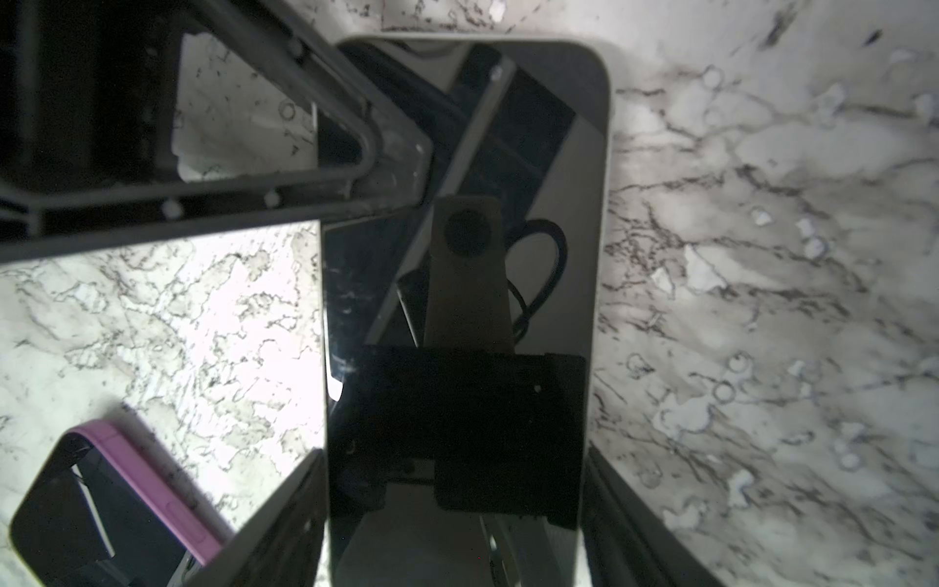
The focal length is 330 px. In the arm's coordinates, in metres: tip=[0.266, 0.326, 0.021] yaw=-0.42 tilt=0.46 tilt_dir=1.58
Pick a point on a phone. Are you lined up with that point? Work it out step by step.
Phone: at (102, 527)
Going straight down, the gripper lands at: (452, 470)
Gap right in the image ~ -0.135 m
Gap up in the image ~ -0.037 m
Image right, in the arm's axes = (cos(yaw), sin(yaw)) = (cos(-0.42), sin(-0.42)) = (0.913, -0.408)
Image up, in the arm's axes = (-sin(yaw), cos(yaw)) = (0.408, 0.913)
Move = gap right * image right + gap up * image up = -0.135 * (0.913, -0.408) + (-0.037) * (0.408, 0.913) = (-0.138, 0.021) m
Target = tip + move = (0.266, 0.326) + (-0.138, 0.021) = (0.128, 0.347) m
Length of the move = sqrt((-0.138)**2 + 0.021**2) = 0.140 m
Lined up (within 0.02 m)? 0.140 >= 0.02, so no
